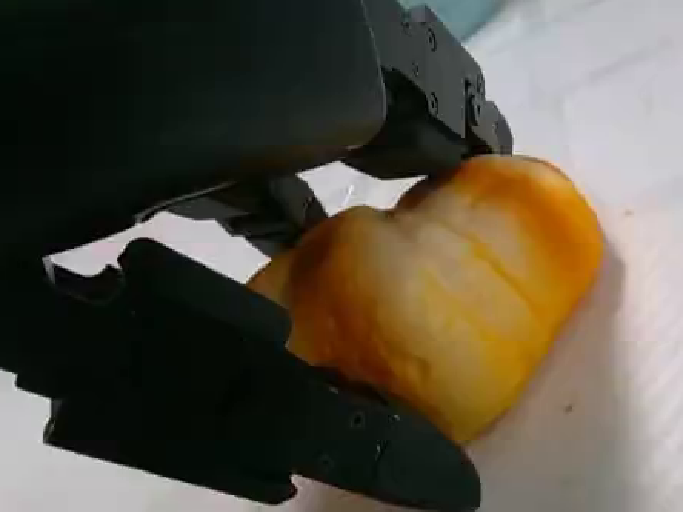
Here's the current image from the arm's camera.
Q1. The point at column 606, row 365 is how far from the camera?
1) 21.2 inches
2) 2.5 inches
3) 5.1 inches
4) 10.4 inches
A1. 3

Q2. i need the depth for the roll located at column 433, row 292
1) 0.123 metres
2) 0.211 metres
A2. 1

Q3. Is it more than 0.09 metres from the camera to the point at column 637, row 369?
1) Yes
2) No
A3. 1

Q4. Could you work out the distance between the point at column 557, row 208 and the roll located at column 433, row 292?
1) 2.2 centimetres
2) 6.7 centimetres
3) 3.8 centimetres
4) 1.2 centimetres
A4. 3

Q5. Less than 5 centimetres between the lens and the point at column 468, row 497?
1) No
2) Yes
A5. 1

